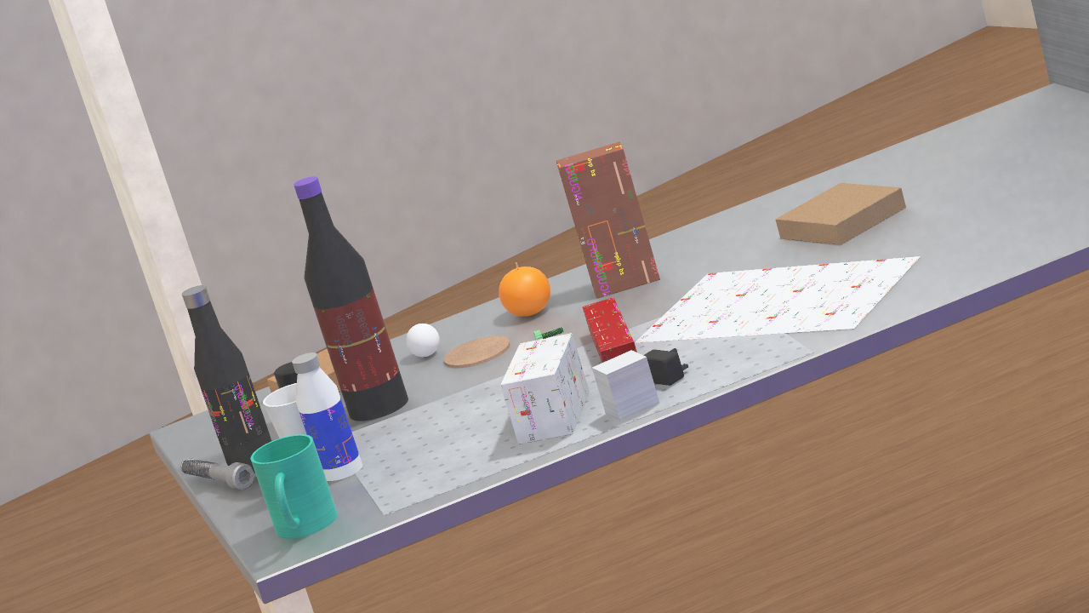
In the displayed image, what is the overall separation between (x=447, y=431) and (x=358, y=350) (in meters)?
0.165

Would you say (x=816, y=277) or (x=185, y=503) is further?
(x=185, y=503)

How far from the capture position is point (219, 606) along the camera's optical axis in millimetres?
5285

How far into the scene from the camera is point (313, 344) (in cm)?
657.6

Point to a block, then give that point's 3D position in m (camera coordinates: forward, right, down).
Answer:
[625,385], at (3.075, 0.092, 0.089)

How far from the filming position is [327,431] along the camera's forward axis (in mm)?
3136

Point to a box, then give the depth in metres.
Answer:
(544, 388), 3.068 metres

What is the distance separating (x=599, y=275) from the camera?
349.3cm

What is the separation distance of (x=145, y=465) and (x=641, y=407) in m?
3.249

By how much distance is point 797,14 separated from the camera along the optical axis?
725.3 cm

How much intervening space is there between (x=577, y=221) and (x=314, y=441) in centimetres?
51.8

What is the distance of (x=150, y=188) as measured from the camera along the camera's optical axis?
432.8 cm

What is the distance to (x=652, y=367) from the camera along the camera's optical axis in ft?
10.326

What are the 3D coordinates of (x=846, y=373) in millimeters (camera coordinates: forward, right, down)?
(5506, 610, 135)

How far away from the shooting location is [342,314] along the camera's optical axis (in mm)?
3270

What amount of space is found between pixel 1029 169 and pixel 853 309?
0.436 metres

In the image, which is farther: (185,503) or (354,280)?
(185,503)

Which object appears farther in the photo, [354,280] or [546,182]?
[546,182]

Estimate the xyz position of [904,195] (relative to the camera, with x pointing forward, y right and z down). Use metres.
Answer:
(3.544, 0.469, -0.145)
